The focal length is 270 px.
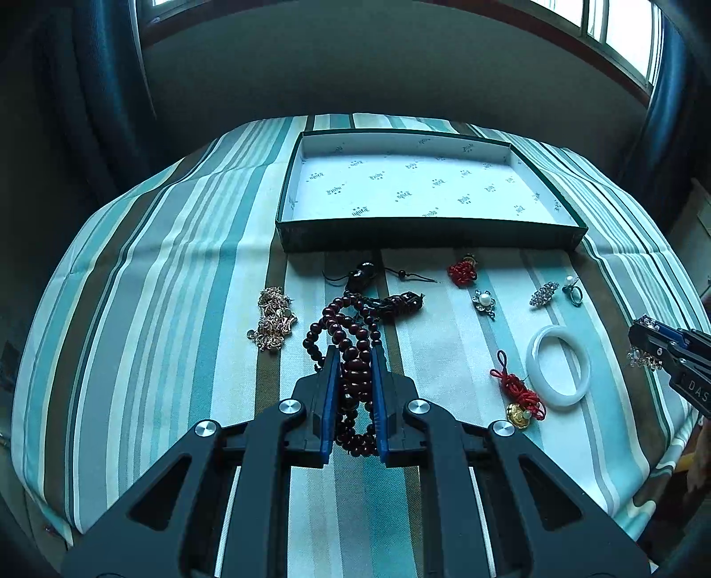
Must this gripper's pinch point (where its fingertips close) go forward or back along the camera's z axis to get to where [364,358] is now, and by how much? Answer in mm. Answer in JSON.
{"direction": "back", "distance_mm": 19}

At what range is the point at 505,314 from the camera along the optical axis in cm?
20.0

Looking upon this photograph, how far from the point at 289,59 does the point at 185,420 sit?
828 mm

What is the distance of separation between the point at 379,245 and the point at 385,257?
0.012 metres

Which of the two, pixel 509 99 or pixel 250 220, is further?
pixel 509 99

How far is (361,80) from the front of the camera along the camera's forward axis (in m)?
0.615

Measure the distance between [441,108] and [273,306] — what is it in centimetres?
81.3

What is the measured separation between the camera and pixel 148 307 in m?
0.200

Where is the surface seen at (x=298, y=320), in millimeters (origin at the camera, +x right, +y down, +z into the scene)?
(-41, 24, 197)

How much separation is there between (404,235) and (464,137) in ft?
0.812

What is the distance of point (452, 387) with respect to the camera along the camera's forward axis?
0.165m

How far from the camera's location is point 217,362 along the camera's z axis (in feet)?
0.572

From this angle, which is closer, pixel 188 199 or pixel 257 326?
pixel 257 326

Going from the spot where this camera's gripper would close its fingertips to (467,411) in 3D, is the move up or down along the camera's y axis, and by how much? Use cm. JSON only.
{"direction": "down", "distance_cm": 4.6}

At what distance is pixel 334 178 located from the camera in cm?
31.0

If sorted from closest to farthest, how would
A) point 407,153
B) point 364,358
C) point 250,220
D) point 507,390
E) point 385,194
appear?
point 364,358, point 507,390, point 250,220, point 385,194, point 407,153

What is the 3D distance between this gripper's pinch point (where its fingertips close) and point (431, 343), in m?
0.077

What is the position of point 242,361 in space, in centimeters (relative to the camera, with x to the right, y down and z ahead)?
(-7.9, 5.2, 17.6)

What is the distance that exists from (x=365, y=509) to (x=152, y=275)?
0.273 m

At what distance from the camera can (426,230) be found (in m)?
0.222

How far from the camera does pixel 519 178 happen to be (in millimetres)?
338

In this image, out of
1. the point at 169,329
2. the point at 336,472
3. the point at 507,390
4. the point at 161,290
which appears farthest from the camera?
the point at 161,290

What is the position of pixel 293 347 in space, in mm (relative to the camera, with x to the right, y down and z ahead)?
(-42, 41, 184)

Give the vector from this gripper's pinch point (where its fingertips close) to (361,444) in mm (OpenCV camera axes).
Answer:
(3, 31, -30)

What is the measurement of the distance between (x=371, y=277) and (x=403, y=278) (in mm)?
26

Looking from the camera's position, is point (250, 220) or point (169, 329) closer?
point (169, 329)

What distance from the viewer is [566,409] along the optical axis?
0.146 metres
